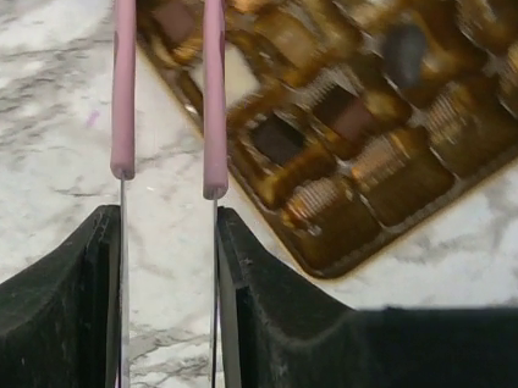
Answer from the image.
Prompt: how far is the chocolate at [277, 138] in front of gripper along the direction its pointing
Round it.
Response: 10 cm.

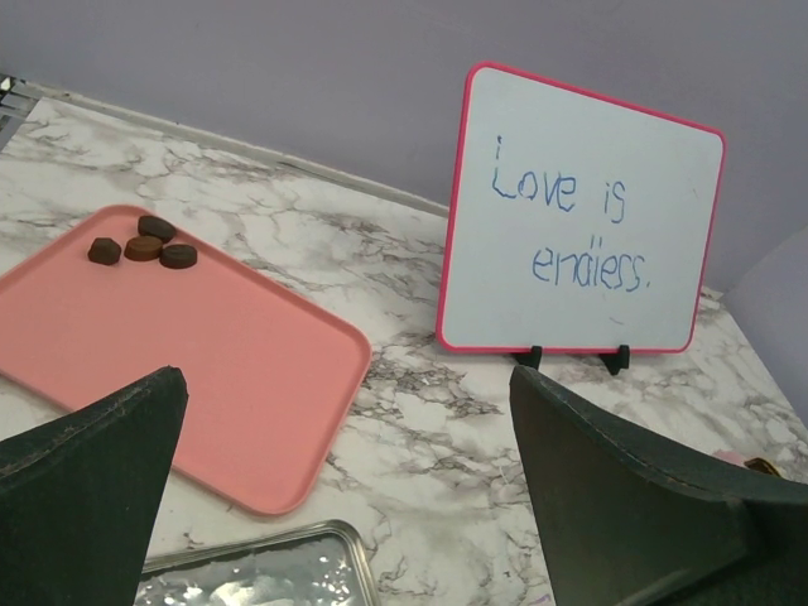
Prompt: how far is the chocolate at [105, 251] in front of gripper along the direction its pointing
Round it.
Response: 28 cm.

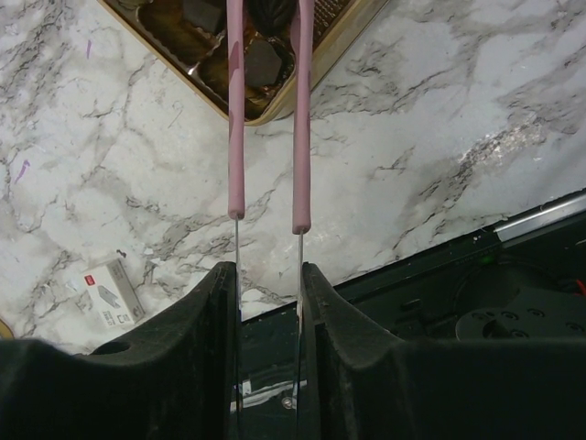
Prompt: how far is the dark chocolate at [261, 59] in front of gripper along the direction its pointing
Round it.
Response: 14 cm.

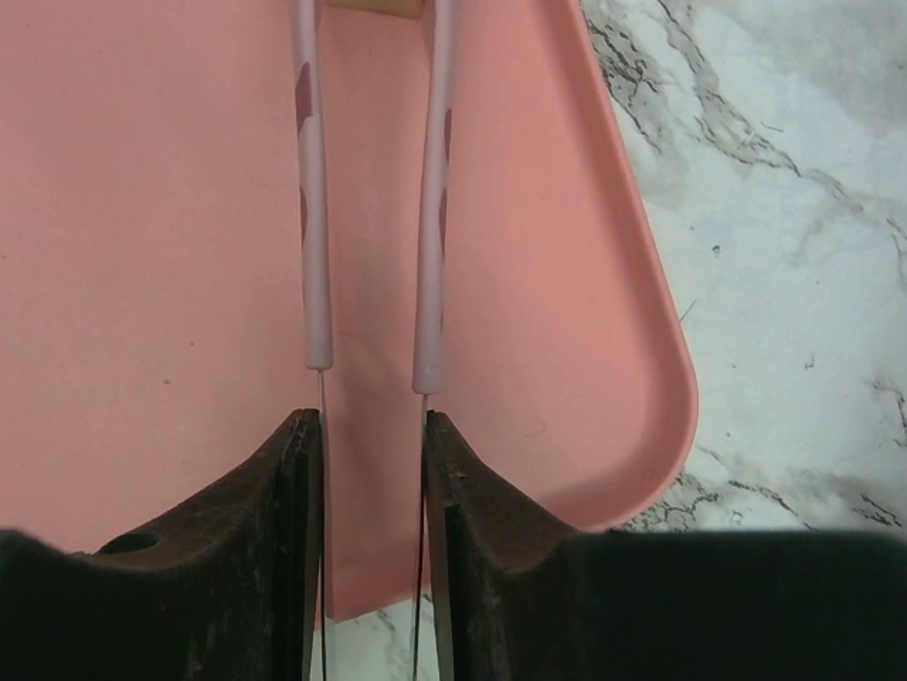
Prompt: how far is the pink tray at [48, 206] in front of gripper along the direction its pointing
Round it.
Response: 5 cm.

